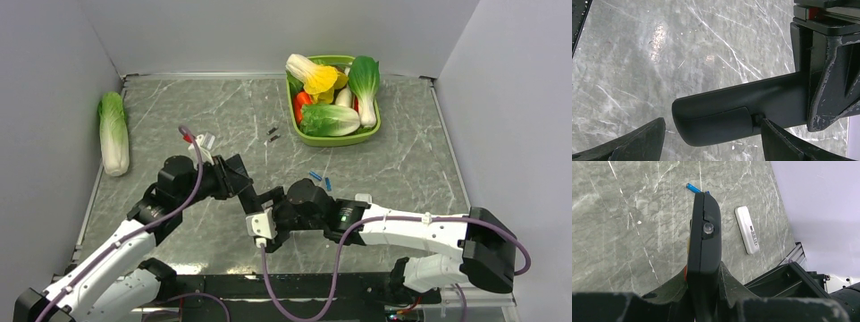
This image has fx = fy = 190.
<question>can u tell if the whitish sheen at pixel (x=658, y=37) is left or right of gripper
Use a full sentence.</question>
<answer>Relative to my fingers, the whitish sheen at pixel (x=658, y=37) is on my left.</answer>
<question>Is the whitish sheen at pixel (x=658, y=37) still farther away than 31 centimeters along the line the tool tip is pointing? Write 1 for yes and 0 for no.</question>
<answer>0</answer>
